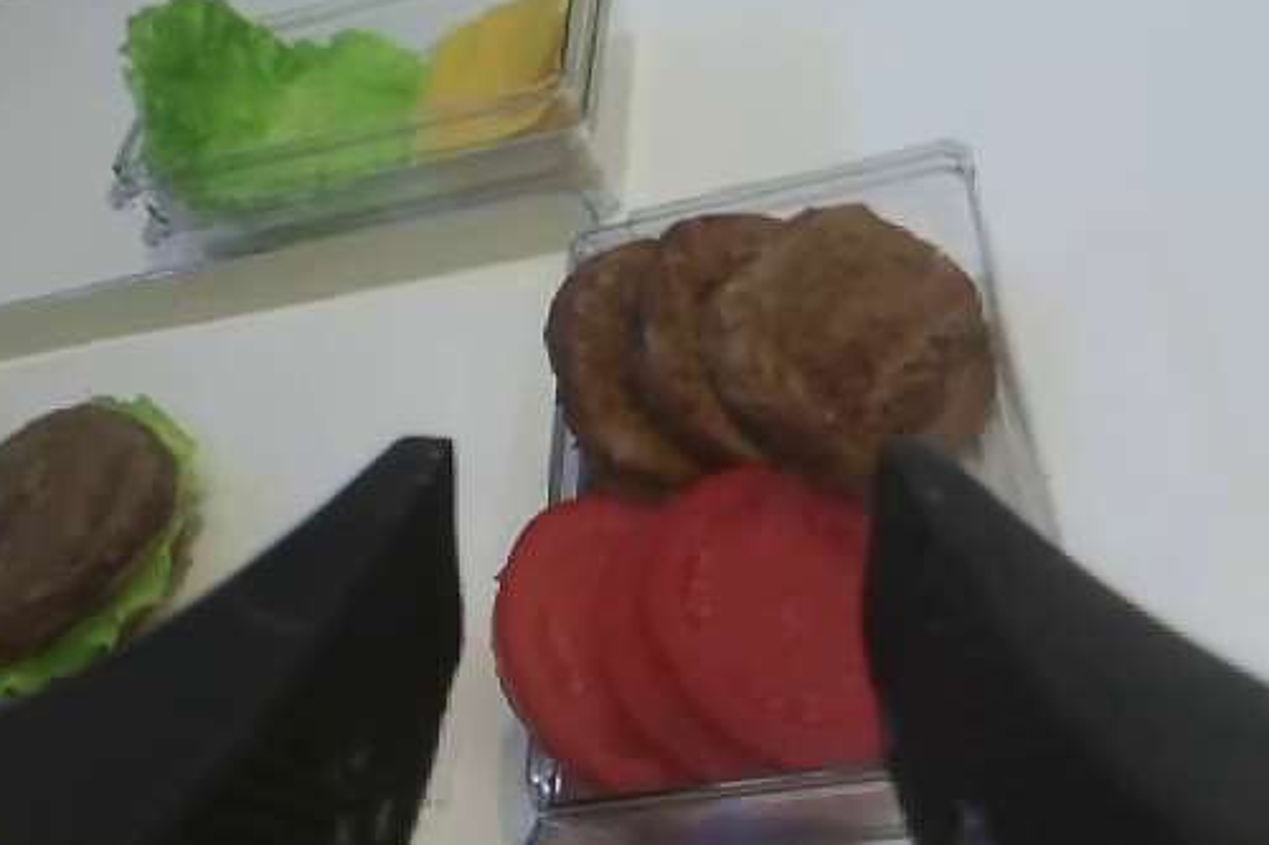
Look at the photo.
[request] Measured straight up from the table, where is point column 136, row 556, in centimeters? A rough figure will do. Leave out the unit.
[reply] 3
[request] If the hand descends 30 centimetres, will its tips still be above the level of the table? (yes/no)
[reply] No.
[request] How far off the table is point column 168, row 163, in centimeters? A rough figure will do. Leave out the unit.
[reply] 7
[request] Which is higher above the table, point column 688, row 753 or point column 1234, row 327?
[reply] point column 688, row 753
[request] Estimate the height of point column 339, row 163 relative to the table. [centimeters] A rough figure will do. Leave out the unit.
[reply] 4
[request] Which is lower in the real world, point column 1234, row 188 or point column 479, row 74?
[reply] point column 1234, row 188
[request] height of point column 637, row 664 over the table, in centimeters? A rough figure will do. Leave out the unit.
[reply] 5
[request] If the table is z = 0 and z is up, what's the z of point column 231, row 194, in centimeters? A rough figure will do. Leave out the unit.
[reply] 5
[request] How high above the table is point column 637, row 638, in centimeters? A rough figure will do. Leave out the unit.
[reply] 5
